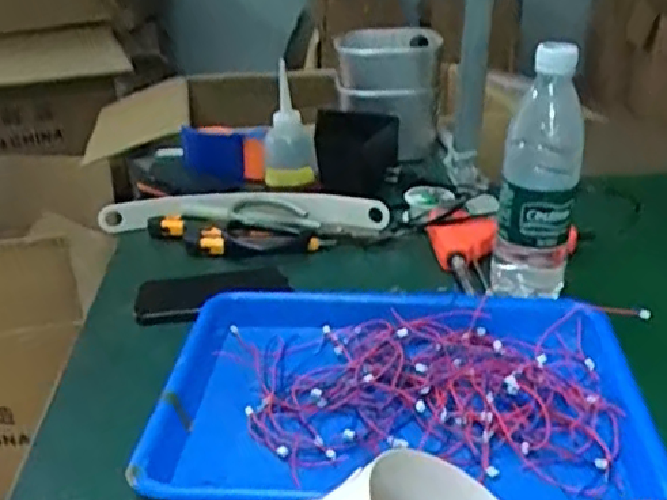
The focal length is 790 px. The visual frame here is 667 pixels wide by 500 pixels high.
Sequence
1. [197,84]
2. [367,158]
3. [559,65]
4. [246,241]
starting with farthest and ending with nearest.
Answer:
[197,84], [367,158], [246,241], [559,65]

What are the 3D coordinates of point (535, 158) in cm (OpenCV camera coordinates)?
(16.7, -7.6, 65.1)

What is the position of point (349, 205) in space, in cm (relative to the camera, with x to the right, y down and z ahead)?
(1.7, -4.7, 83.5)

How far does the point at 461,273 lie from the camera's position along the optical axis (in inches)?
29.58

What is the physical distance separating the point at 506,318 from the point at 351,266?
0.19m

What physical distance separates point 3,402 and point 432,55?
95.4 centimetres

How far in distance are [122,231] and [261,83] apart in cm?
71.6

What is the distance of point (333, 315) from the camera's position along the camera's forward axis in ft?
2.19

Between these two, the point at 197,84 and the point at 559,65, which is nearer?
the point at 559,65

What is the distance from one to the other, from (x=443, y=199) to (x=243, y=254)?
225 mm

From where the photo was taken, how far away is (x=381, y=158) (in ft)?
3.22

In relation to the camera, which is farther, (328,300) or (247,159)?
(247,159)

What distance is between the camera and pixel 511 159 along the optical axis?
0.66 meters

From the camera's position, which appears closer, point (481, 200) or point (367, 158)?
point (481, 200)

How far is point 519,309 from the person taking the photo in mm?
660

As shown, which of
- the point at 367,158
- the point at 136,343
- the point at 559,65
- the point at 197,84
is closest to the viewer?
the point at 559,65

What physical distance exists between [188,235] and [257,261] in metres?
0.09

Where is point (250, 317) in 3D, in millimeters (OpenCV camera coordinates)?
(-71, 57, 668)

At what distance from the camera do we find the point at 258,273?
777mm

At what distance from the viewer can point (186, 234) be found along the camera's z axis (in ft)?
2.73

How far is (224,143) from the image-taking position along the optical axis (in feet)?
3.33

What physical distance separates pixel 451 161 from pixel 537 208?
14.24 inches

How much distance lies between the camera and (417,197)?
86.2cm
